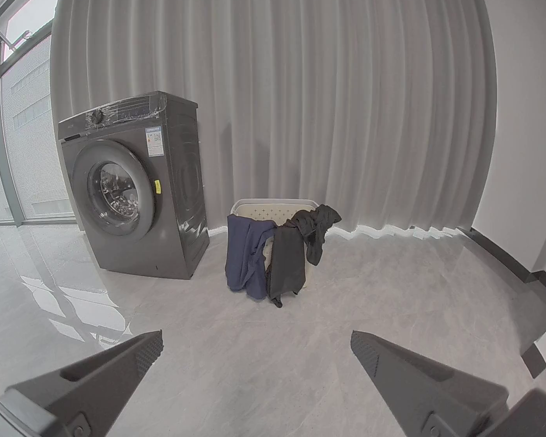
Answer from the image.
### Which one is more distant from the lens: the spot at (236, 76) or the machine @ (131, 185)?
the spot at (236, 76)

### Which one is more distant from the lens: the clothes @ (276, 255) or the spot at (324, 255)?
the spot at (324, 255)

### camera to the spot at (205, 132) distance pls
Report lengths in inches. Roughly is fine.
46 inches

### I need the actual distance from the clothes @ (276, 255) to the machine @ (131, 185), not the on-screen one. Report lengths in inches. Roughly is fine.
27 inches

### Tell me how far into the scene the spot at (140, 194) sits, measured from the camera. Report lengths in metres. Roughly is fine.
0.71 metres

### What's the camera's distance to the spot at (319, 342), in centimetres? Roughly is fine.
65 centimetres

